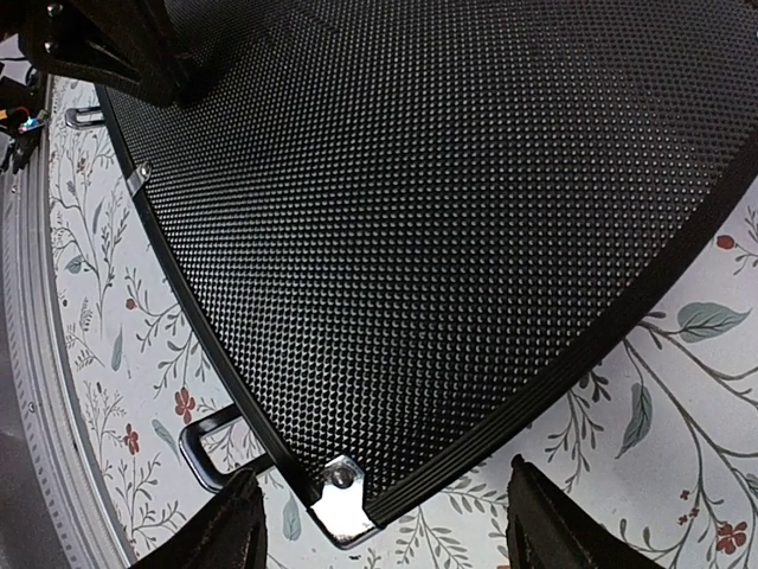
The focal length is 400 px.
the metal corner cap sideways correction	12 mm left
